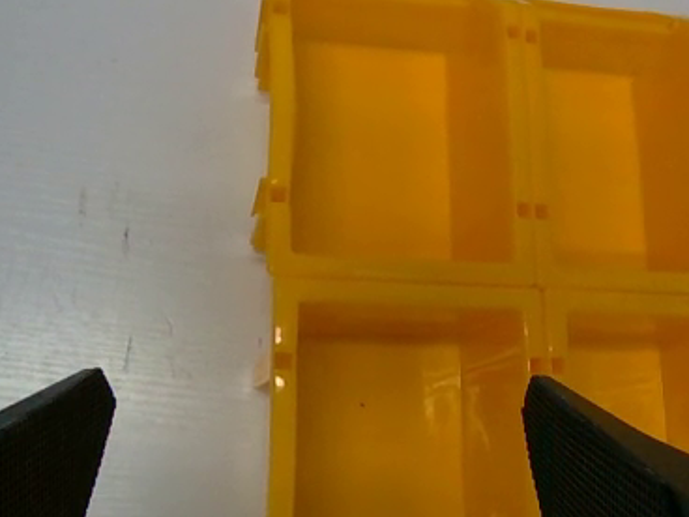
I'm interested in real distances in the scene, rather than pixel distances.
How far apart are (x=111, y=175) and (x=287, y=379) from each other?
15.8cm

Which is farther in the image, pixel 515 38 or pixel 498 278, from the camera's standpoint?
pixel 515 38

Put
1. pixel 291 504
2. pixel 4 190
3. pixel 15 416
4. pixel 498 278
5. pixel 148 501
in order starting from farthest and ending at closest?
pixel 4 190, pixel 148 501, pixel 498 278, pixel 291 504, pixel 15 416

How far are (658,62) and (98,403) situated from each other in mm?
388

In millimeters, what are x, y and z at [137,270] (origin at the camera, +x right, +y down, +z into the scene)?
(-104, 6, 368)

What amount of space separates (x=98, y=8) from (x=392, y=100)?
16.5 centimetres

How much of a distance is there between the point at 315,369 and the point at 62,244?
14.1 cm

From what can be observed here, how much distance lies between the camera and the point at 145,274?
368 millimetres

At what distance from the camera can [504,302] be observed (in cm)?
31.8

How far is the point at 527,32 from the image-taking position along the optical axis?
14.01 inches

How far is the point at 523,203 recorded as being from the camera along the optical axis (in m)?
0.332

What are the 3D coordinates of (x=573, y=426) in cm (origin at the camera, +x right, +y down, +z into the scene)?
(3.8, 2.8, 12.0)

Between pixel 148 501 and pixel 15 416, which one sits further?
pixel 148 501

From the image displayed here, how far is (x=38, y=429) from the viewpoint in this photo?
0.115 m

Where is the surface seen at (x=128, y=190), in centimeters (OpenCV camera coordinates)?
(-11.1, -3.5, 37.7)

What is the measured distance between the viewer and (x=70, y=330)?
1.163 feet

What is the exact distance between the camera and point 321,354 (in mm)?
372

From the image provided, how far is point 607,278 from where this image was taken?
332 millimetres

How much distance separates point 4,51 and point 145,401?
0.639 feet

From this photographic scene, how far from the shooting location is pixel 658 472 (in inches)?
3.66

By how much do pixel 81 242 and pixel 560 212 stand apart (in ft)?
0.853

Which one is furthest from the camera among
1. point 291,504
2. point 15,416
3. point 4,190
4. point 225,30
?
point 225,30

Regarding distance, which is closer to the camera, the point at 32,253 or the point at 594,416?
the point at 594,416
